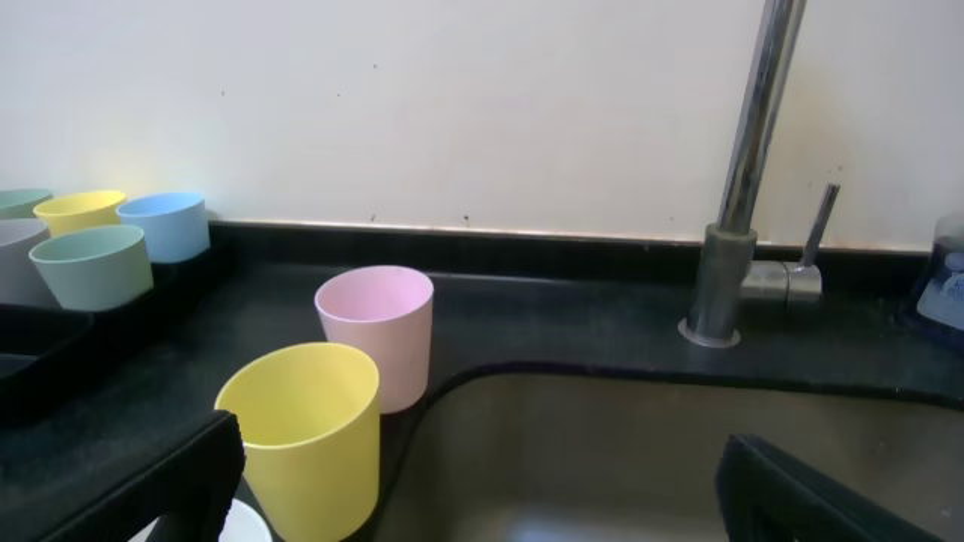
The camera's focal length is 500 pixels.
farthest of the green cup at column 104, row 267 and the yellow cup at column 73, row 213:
yellow cup
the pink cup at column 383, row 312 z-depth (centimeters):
35.8
